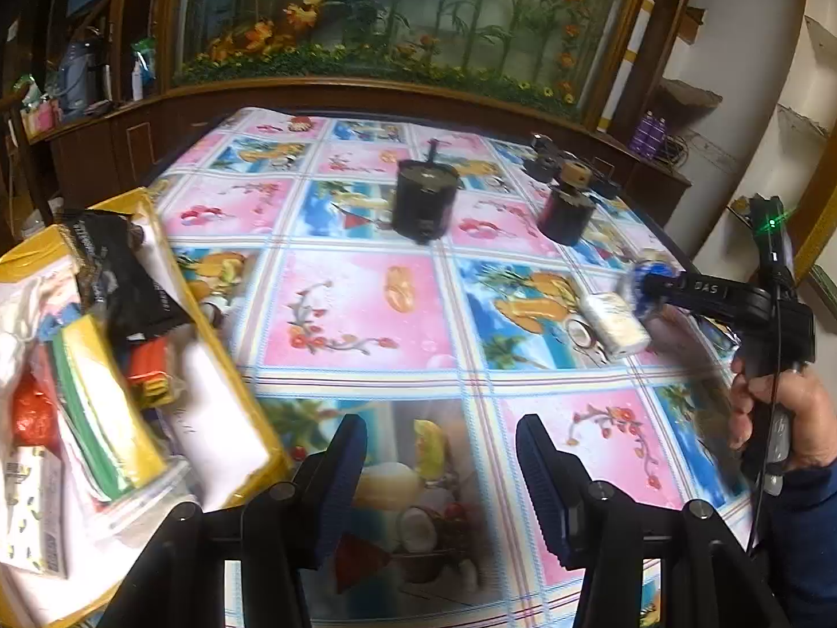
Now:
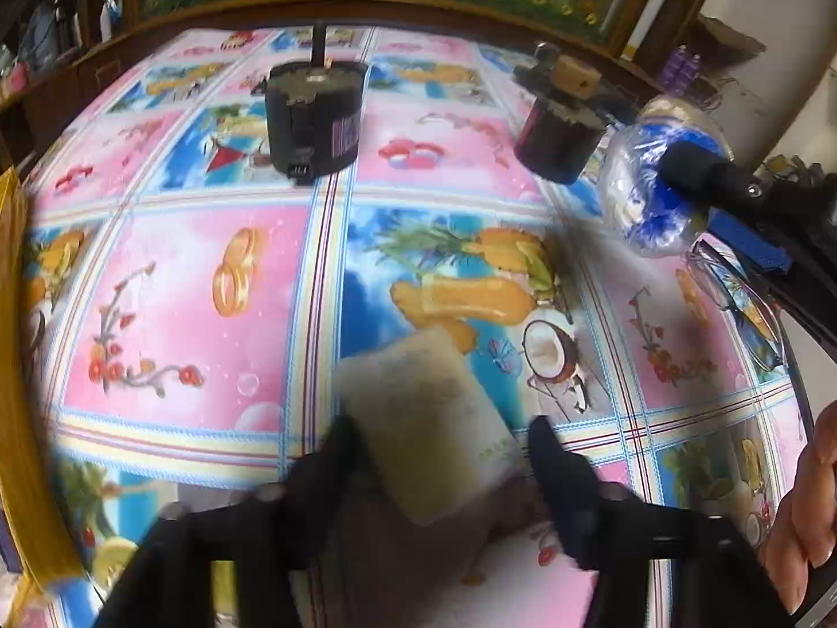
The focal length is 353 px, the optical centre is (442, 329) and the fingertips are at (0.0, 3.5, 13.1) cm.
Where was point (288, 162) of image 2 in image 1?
[418, 228]
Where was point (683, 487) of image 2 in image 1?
[675, 408]
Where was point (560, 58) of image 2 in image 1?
[564, 161]
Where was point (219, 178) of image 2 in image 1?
[357, 234]
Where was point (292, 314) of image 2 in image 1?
[444, 312]
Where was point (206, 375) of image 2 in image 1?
[399, 342]
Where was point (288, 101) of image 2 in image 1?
[422, 189]
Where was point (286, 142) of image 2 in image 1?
[412, 215]
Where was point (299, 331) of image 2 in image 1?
[451, 321]
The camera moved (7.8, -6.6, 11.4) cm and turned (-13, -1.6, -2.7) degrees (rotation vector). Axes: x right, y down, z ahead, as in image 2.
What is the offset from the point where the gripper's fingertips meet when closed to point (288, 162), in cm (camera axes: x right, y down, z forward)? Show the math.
Match in image 1: (418, 228)
Lens distortion: too large to triangulate
Depth ~ 17.4 cm
Right of the camera ~ -8.9 cm
Down from the camera ~ -9.7 cm
Offset = (right, down, depth) - fingertips = (-8.9, -9.7, 17.4) - (0.0, 3.5, 13.1) = (-8.9, -13.2, 4.3) cm
Between the fingers? no
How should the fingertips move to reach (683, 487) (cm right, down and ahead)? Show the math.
Match in image 1: (675, 408)
Lens distortion: too large to triangulate
Depth ~ 14.6 cm
Right of the camera ~ 13.3 cm
Down from the camera ~ 8.7 cm
Offset = (right, down, depth) - fingertips = (13.3, 8.7, 14.6) - (0.0, 3.5, 13.1) = (13.3, 5.2, 1.5) cm
Between the fingers? no
